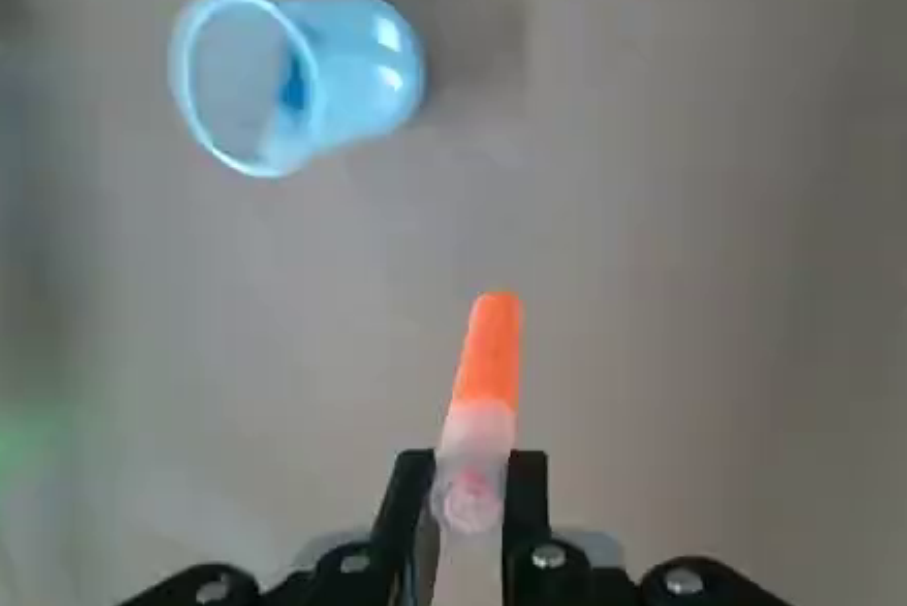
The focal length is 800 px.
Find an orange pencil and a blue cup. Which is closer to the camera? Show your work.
Orange pencil: at (480, 429), depth ≈ 16.2 cm
Blue cup: at (277, 81), depth ≈ 41.4 cm
Depths: 16.2 < 41.4
Answer: orange pencil
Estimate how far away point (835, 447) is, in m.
0.414
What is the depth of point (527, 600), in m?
0.099
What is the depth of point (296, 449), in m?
0.582
